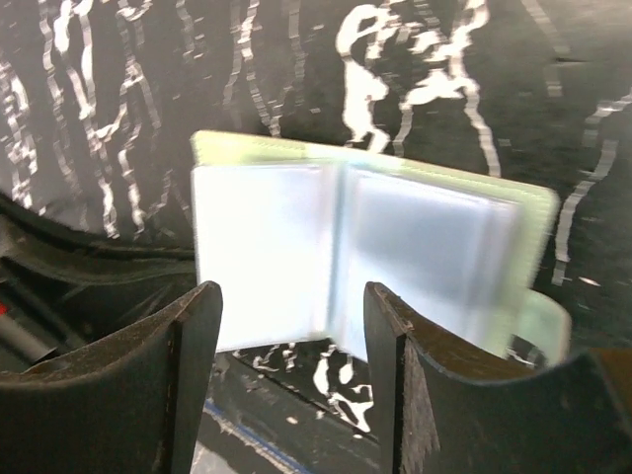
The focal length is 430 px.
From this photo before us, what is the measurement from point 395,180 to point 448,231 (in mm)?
29

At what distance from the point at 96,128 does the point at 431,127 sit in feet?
0.763

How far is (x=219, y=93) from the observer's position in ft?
0.717

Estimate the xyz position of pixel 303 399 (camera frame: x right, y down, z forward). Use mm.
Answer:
(-8, 103, 270)

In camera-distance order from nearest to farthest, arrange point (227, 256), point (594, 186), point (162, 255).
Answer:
point (594, 186)
point (227, 256)
point (162, 255)

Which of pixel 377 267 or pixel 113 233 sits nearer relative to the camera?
pixel 377 267

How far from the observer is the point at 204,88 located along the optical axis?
22.2cm

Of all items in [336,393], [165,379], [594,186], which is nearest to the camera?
[165,379]

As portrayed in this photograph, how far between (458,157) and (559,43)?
48mm

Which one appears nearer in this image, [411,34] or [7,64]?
[411,34]

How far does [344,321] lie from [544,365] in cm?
8.8

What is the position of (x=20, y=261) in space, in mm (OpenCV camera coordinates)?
(-105, 9, 150)

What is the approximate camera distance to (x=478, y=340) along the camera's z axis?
0.173 metres

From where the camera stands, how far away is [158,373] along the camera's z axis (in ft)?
0.284

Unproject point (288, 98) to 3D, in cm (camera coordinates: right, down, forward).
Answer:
(-1.2, -6.4, 19.7)

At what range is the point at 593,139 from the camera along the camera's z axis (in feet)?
0.455

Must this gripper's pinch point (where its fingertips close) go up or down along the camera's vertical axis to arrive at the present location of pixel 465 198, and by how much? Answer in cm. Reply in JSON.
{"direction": "up", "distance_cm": 3.3}

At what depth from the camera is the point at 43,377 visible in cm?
6.6

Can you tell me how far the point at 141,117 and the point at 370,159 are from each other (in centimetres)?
15.5

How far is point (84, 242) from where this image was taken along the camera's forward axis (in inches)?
7.74

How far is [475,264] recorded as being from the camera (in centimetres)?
16.1

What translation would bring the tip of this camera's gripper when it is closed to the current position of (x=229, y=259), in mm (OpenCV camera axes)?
(-28, -10, 37)

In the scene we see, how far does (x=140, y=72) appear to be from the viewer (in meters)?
0.245

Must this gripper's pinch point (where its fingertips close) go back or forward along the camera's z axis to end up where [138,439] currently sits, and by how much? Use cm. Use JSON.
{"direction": "back", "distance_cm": 7.3}

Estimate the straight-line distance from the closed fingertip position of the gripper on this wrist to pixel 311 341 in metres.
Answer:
0.104

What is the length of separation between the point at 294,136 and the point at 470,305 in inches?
4.25

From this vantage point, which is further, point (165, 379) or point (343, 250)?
point (343, 250)
